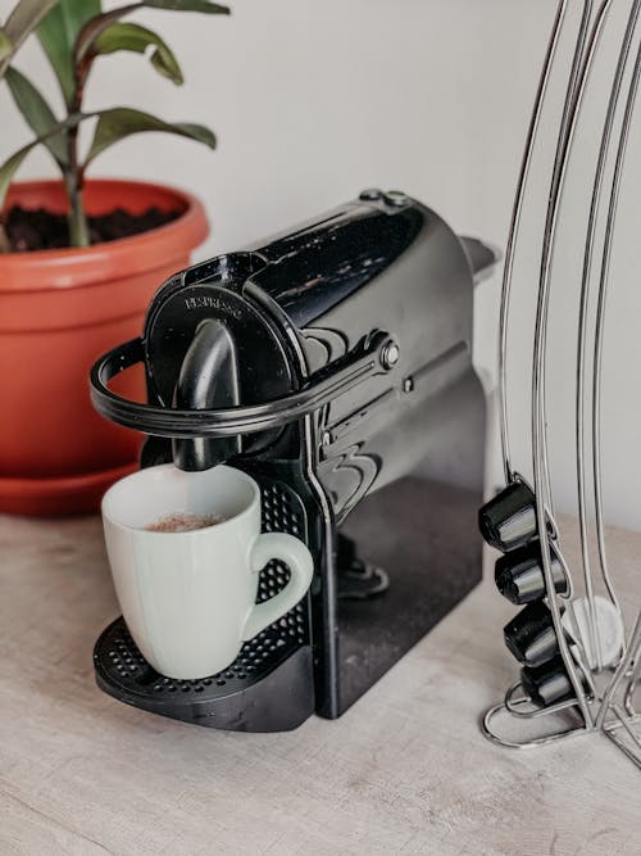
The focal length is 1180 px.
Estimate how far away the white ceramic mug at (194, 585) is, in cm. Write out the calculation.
Edge pixels: (207, 469), (207, 678)
Real span ≈ 10.0 cm
Apparent span = 678 − 469 = 209 px
Depth = focal length × real span ÷ apparent span = 1180 × 10.0 ÷ 209 = 56.5 cm
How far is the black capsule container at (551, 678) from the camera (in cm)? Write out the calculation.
Edge pixels: (523, 691), (568, 674)
Real span ≈ 2.5 cm
Apparent span = √((568 − 523)² + (691 − 674)²) = 48 px
Depth = focal length × real span ÷ apparent span = 1180 × 2.5 ÷ 48 = 61.5 cm
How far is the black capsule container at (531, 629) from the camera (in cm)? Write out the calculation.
Edge pixels: (518, 612), (547, 660)
Real span ≈ 2.8 cm
Apparent span = √((547 − 518)² + (660 − 612)²) = 56 px
Depth = focal length × real span ÷ apparent span = 1180 × 2.8 ÷ 56 = 59.0 cm
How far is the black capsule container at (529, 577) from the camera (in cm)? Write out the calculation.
Edge pixels: (494, 581), (563, 564)
Real span ≈ 3.4 cm
Apparent span = √((563 − 494)² + (581 − 564)²) = 71 px
Depth = focal length × real span ÷ apparent span = 1180 × 3.4 ÷ 71 = 56.5 cm
